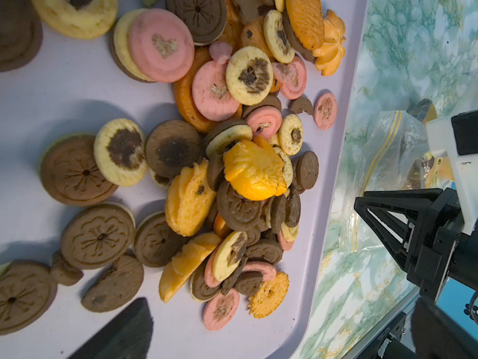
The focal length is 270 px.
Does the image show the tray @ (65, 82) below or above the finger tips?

Above

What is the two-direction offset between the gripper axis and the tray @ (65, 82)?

Left by 0.094 m, up by 0.063 m

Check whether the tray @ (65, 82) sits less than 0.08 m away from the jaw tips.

No

